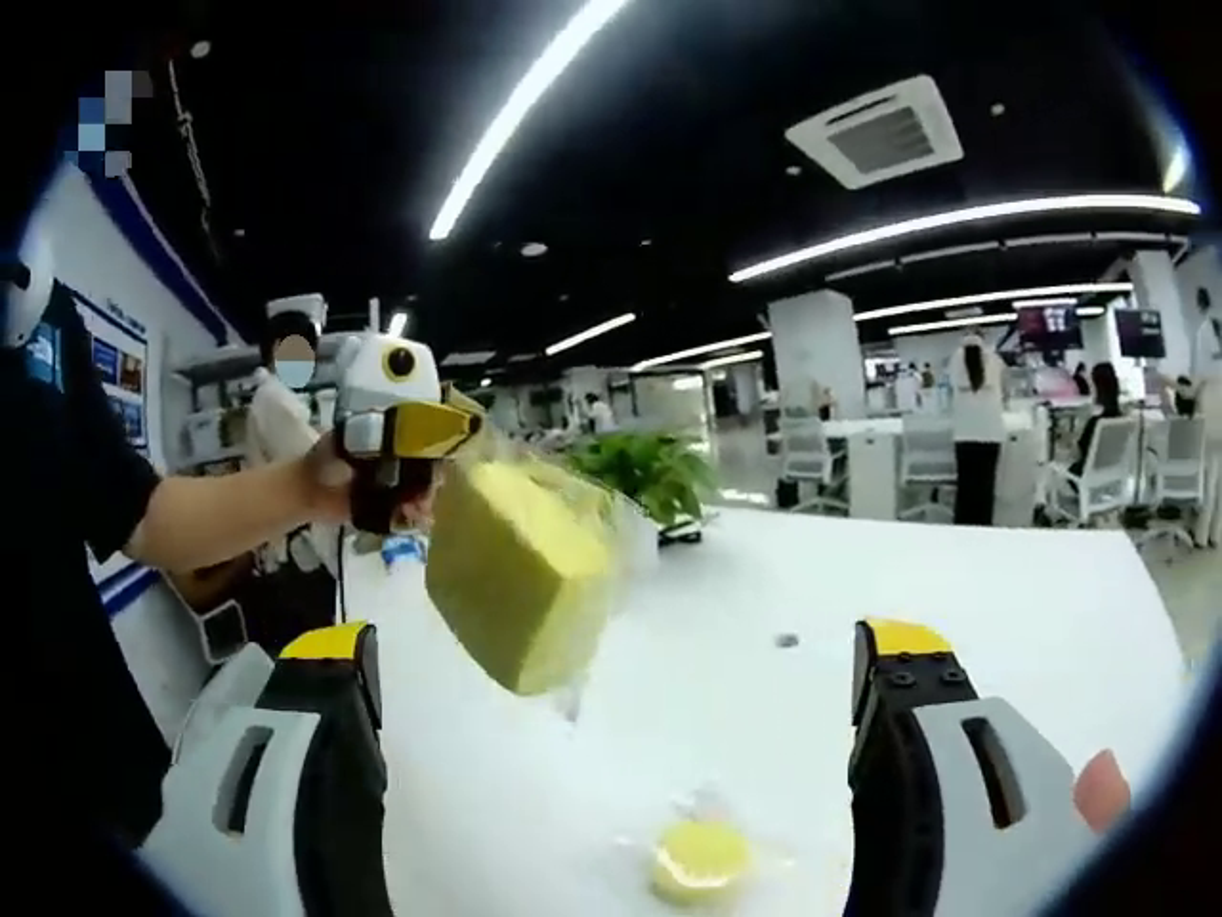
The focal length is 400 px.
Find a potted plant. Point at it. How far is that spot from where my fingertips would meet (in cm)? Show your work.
Where the fingertips would meet: pixel (648, 616), depth ≈ 12.8 cm
Potted plant: pixel (655, 469), depth ≈ 81.0 cm
Ahead = object depth - fingertip depth = 81.0 - 12.8 = 68.2 cm
Right of the fingertips ≈ 7.0 cm
Down from the fingertips ≈ -2.1 cm
Straight-line distance = √(ahead² + right² + down²) = √(68.2² + 7.0² + (-2.1)²) = 68.6 cm
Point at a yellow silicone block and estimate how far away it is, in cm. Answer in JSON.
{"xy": [520, 568], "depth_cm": 13.1}
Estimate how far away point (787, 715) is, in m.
0.353
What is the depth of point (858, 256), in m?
3.838
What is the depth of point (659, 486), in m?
0.811
